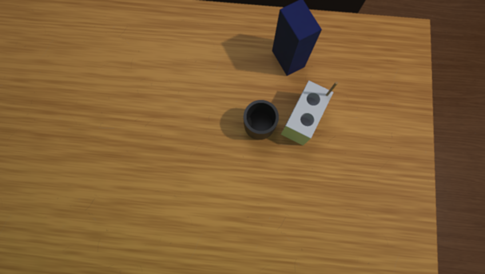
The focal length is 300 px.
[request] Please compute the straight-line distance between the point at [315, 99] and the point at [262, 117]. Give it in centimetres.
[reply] 9.5
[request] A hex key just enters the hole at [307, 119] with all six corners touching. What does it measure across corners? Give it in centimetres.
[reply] 2.1
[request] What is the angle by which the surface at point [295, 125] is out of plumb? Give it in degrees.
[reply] 90
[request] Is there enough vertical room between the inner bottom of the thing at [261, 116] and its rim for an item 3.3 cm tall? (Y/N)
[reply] Y
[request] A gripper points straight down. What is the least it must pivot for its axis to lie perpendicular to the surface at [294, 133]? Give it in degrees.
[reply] 89
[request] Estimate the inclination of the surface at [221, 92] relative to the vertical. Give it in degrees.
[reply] 90
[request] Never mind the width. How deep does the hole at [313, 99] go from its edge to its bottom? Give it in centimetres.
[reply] 2.4
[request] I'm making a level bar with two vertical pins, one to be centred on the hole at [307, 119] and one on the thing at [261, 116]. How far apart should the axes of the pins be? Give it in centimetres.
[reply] 7.1
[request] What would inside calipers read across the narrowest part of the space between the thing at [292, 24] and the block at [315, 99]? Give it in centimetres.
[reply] 4.1
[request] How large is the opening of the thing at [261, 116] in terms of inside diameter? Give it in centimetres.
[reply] 4.6
